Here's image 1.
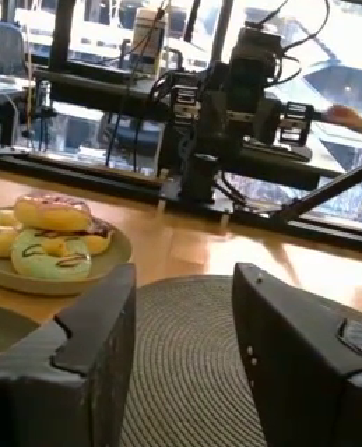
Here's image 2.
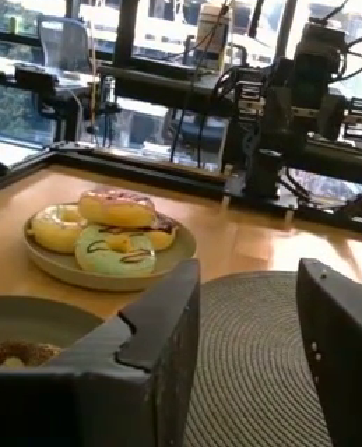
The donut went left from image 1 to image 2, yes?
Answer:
No
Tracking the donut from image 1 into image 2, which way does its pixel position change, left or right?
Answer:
Right
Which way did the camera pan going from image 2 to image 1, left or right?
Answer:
Right
